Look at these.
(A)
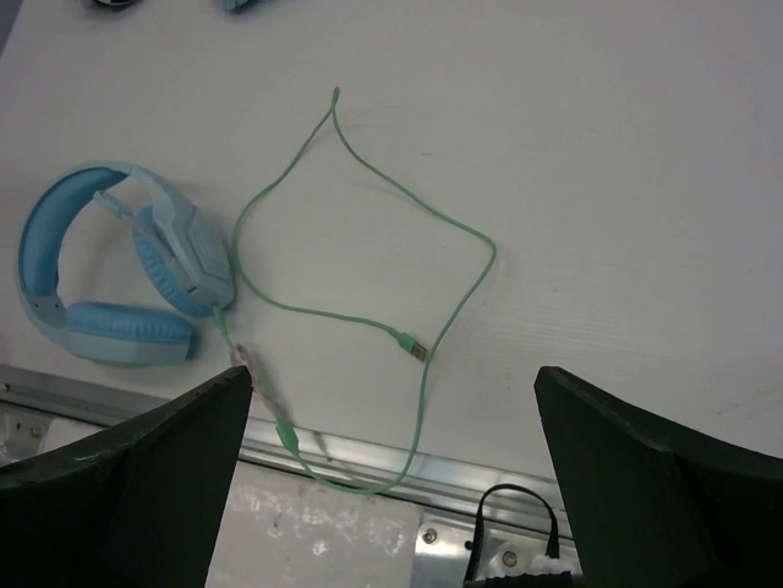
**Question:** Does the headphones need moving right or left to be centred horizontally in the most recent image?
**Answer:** right

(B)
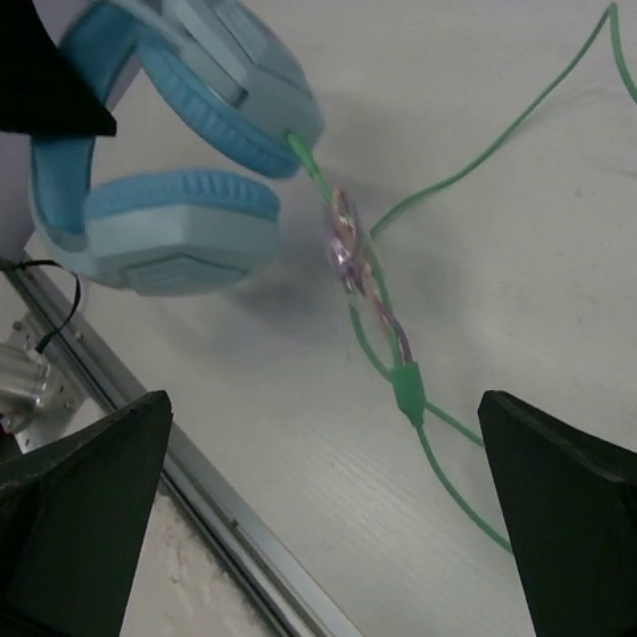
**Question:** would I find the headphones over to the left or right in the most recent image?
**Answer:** left

